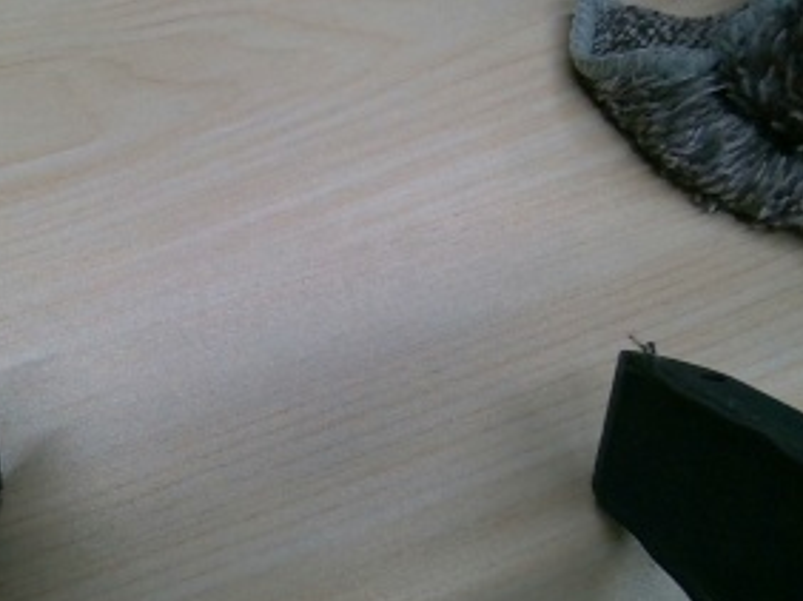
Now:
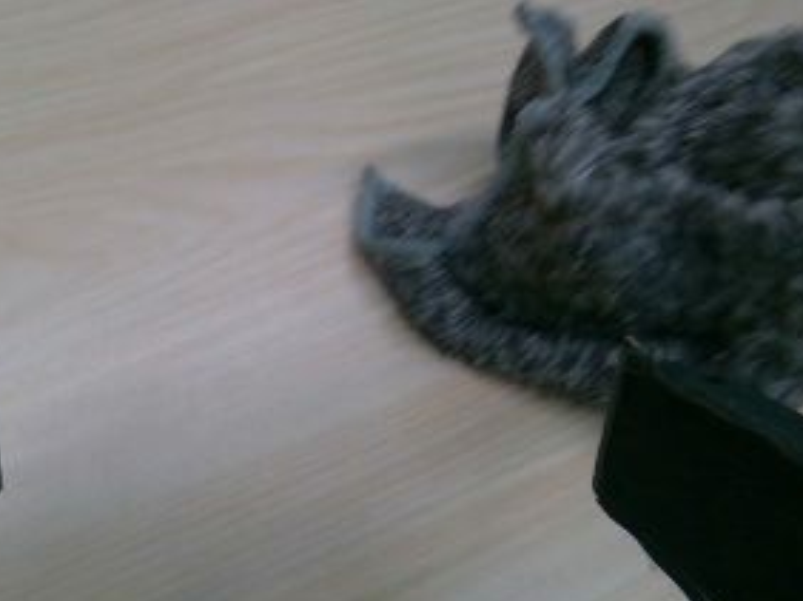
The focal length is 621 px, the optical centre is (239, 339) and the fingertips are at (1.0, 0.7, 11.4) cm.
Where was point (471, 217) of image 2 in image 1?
[766, 9]
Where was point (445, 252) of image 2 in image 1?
[724, 59]
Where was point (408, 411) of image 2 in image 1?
[664, 276]
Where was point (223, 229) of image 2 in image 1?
[390, 56]
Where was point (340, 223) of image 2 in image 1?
[543, 49]
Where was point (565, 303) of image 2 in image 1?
out of view
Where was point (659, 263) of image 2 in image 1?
out of view
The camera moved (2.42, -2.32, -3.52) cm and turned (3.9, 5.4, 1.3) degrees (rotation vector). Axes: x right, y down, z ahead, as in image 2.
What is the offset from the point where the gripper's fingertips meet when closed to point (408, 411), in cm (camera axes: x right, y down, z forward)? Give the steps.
Match in image 1: (664, 276)
Lens distortion: small
Corrected for the turn = (664, 276) rotated by (-3.9, -5.4, -1.3) degrees = (580, 312)
Disparity in x = 580 - 408 = 172 px
Pixels from centre = 580 - 239 = 341 px
Depth = (focal length * move right - pixels from centre * move ahead) / disparity = (621 * 2.42 - 341 * (-3.52)) / 172 = (1502.82 - (-1200.32)) / 172 = 2703.14 / 172 = 15.7 cm
Right of the camera = (x - centre x) * depth / focal length = (408 - 239) * 15.7 / 621 = 4.3 cm
Down from the camera = (y - centre y) * depth / focal length = (411 - 339) * 15.7 / 621 = 1.8 cm
Offset = (right, down, depth) - fingertips = (4.3, 1.8, 15.7) - (1.0, 0.7, 11.4) = (3.3, 1.1, 4.3) cm
Is that point where the fingertips would close? no
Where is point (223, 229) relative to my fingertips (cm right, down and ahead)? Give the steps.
Match in image 1: (390, 56)
Lens distortion: small
Corrected for the turn = (390, 56) rotated by (-3.9, -5.4, -1.3) degrees = (320, 107)
Disparity in y = 107 - 229 = -122 px
Pixels from centre = 107 - 339 = -232 px
Depth = (focal length * move down - pixels from centre * move ahead) / disparity = (621 * (-2.32) - (-232) * (-3.52)) / (-122) = (-1440.72 - 816.64) / (-122) = -2257.36 / (-122) = 18.5 cm
Right of the camera = (x - centre x) * depth / focal length = (223 - 239) * 18.5 / 621 = -0.5 cm
Down from the camera = (y - centre y) * depth / focal length = (229 - 339) * 18.5 / 621 = -3.3 cm
Offset = (right, down, depth) - fingertips = (-0.5, -3.3, 18.5) - (1.0, 0.7, 11.4) = (-1.5, -4.0, 7.1) cm
Is that point where the fingertips would close? no
